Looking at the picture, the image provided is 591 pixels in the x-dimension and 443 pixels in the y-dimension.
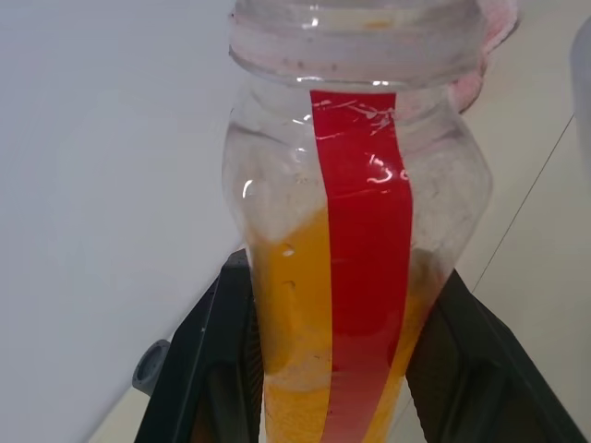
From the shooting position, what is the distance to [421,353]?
0.068 metres

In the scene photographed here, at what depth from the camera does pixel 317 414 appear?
7.7cm

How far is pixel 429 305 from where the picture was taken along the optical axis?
0.217ft

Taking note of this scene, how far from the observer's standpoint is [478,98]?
1.314ft

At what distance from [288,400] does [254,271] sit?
0.096ft

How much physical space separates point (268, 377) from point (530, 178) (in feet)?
1.007

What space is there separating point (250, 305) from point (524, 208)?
0.955 feet

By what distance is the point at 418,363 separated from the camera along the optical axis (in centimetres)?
7.0

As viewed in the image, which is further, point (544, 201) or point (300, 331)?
point (544, 201)

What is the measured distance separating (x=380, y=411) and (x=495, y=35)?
1.789 ft

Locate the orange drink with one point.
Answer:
(293, 305)

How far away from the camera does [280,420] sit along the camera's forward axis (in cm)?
8.1

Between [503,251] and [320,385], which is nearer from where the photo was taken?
[320,385]

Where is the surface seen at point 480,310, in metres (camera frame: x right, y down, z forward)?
(0.033, 0.016, 0.065)

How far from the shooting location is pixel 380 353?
0.067 metres

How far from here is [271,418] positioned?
0.273 feet

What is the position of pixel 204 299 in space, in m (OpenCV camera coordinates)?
(-0.018, 0.015, 0.069)
